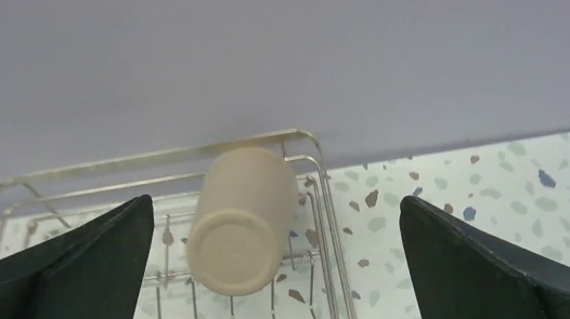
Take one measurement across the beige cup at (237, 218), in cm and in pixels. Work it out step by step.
True size: about 6.1 cm
Endpoints: (197, 208), (287, 232)
Size in the image = sqrt((287 - 197)^2 + (232 - 208)^2) = 93 px
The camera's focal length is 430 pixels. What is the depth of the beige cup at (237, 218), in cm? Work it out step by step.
Distance from the camera = focal length * true size / size in the image = 430 * 6.1 / 93 = 28.2 cm
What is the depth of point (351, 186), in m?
0.45
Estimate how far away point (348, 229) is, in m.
0.43
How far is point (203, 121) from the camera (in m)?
0.39
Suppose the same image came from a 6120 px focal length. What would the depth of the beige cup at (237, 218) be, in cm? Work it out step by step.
Distance from the camera = focal length * true size / size in the image = 6120 * 6.1 / 93 = 401.4 cm
